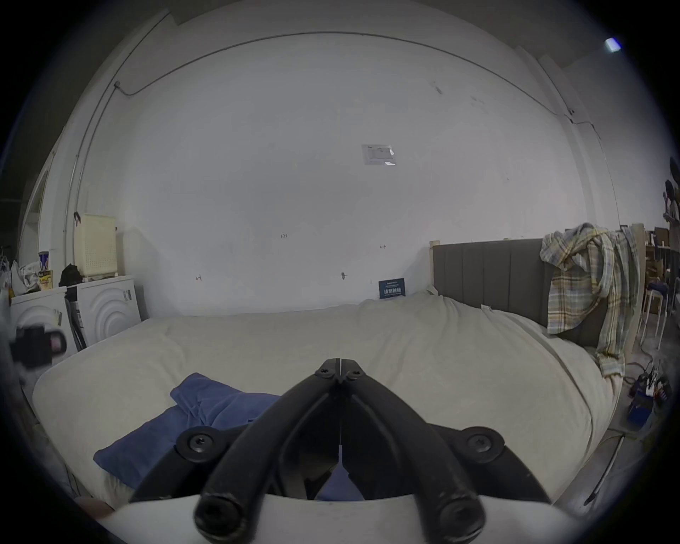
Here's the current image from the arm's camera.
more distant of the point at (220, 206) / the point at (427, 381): point at (220, 206)
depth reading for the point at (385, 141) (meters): 1.194
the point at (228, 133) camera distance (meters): 1.090
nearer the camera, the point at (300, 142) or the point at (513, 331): point at (513, 331)
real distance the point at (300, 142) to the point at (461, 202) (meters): 1.232
